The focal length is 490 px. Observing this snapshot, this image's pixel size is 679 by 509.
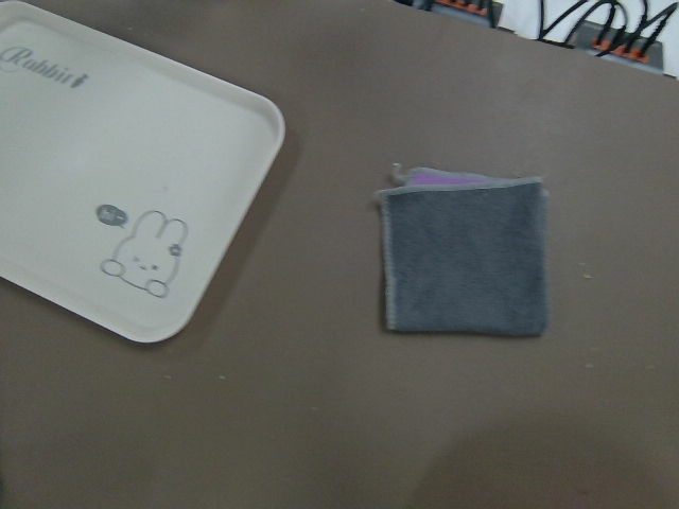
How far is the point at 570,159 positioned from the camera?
0.406 metres

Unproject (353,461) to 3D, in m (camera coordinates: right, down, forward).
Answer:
(0.009, 0.153, 0.360)

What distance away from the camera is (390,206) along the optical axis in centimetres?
39.5

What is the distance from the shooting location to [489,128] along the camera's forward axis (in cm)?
41.4

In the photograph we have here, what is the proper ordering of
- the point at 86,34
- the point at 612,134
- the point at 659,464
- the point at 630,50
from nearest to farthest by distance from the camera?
1. the point at 659,464
2. the point at 612,134
3. the point at 86,34
4. the point at 630,50

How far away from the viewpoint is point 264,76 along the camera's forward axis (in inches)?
16.99

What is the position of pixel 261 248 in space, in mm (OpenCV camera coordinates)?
(-64, -3, 398)

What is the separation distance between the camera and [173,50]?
0.441 meters

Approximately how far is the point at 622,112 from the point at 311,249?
286 millimetres

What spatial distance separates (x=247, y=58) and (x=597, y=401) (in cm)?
40.1

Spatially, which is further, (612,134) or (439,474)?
(612,134)

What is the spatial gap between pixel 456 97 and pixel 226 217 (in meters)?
0.221

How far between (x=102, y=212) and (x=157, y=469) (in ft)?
0.684

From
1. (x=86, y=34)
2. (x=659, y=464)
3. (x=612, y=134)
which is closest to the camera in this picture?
(x=659, y=464)

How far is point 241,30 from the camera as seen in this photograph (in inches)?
17.43

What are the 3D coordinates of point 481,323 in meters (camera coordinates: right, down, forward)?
(0.105, 0.053, 0.369)

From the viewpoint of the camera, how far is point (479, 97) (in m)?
0.421

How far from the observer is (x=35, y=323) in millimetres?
389

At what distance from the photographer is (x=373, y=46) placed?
43.5cm

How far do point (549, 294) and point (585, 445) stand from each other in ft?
0.371

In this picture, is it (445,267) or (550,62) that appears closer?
(445,267)

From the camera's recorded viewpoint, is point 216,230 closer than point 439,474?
No

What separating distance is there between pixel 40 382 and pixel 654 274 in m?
0.485
